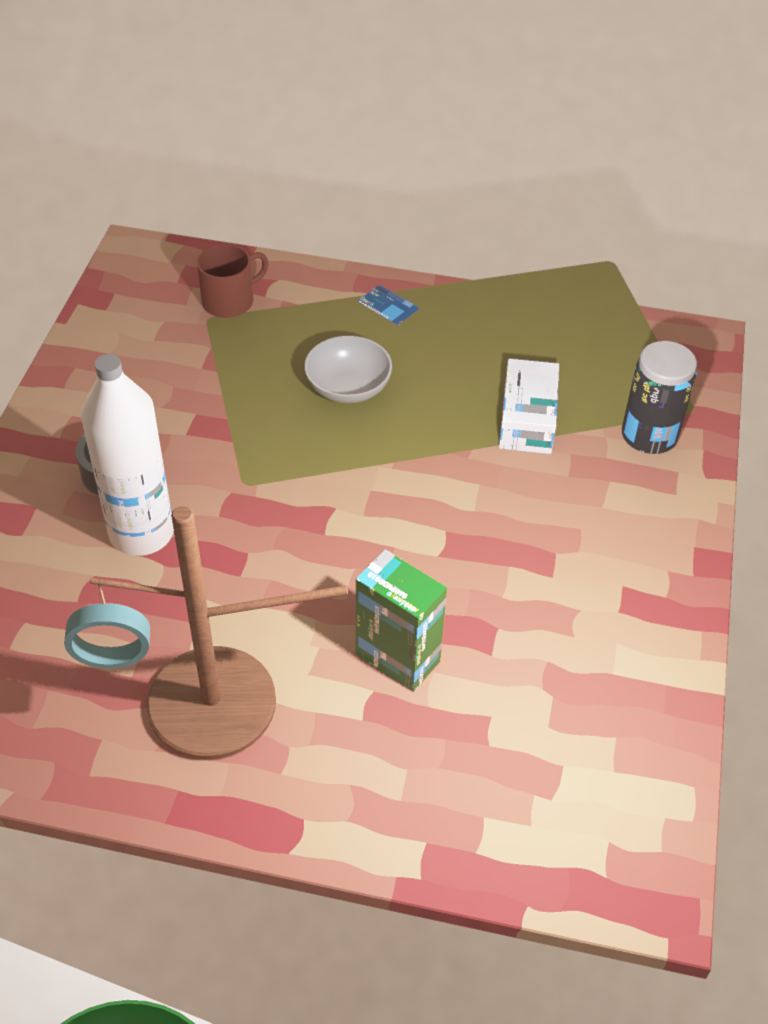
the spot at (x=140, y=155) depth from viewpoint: 3.82 m
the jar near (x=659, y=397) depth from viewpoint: 1.77 m
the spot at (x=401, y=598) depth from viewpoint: 1.49 m
